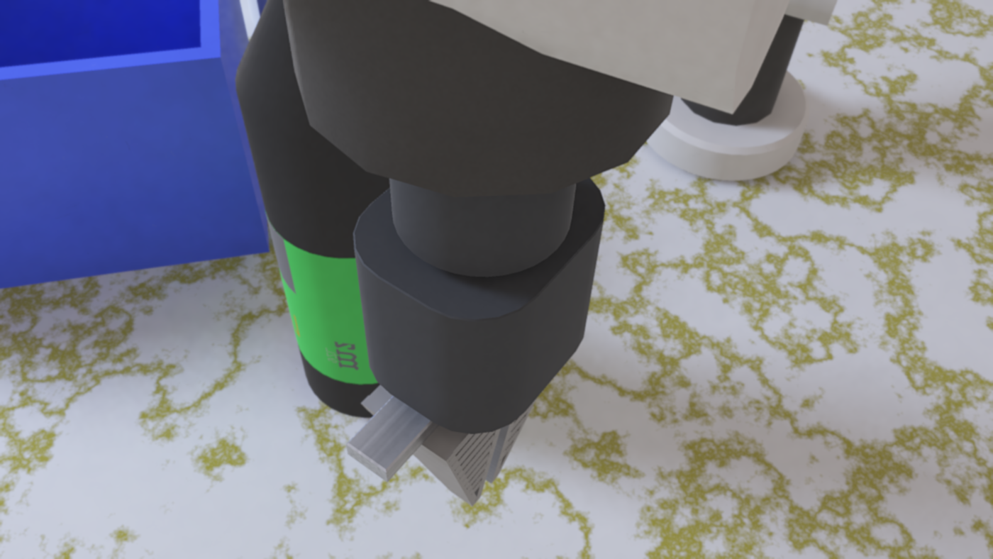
shallower of point (370, 161) and point (227, 196) = Point (370, 161).
which farther point (486, 57) vs point (95, 7) = Point (95, 7).
point (578, 480) depth (from camera) = 0.545 m.
farther of point (476, 498) and point (758, 92) = Point (758, 92).
est. distance point (758, 92) to point (578, 480) = 0.319 m.
Euclidean distance point (370, 161) to point (476, 498) = 0.177 m.
